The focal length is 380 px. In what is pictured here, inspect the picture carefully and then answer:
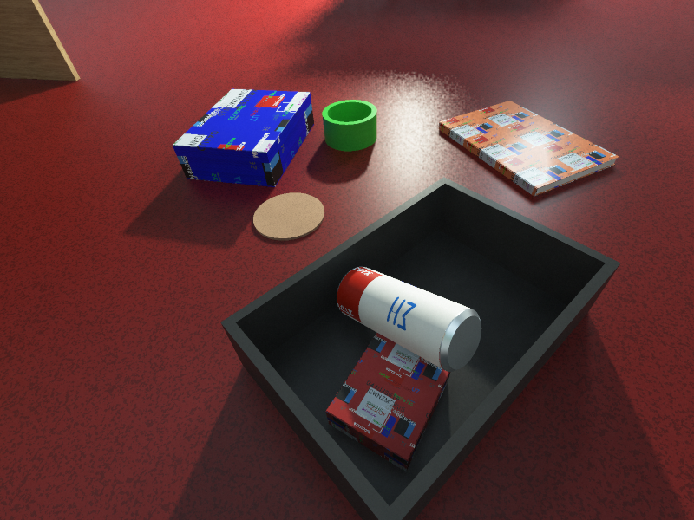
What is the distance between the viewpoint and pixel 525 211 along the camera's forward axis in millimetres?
516

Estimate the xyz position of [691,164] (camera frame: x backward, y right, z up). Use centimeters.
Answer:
(-56.8, 51.5, 14.3)

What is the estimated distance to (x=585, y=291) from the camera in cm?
32.5

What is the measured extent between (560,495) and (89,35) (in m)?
1.676

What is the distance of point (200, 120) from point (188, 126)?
147 millimetres

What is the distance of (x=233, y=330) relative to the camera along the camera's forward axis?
31.9 centimetres

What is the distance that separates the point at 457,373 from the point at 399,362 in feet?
0.205

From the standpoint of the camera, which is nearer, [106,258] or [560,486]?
[560,486]

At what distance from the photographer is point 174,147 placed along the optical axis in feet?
1.903

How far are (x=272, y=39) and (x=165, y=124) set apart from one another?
0.530 meters

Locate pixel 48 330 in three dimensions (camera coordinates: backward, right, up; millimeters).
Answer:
(-424, -333, -79)

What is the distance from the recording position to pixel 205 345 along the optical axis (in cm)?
39.8

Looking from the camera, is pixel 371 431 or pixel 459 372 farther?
pixel 459 372

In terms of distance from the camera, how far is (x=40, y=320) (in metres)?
0.435

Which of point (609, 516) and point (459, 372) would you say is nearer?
point (609, 516)

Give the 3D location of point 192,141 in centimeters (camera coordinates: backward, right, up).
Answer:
(-58.0, -23.6, 18.1)

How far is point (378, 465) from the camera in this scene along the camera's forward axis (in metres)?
0.306

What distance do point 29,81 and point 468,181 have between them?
1.140m

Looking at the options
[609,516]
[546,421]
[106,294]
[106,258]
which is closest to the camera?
[609,516]

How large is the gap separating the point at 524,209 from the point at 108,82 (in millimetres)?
1012

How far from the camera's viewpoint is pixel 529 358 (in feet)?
0.936

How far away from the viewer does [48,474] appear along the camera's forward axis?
0.319m

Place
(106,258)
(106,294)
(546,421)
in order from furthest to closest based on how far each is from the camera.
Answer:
(106,258) > (106,294) > (546,421)
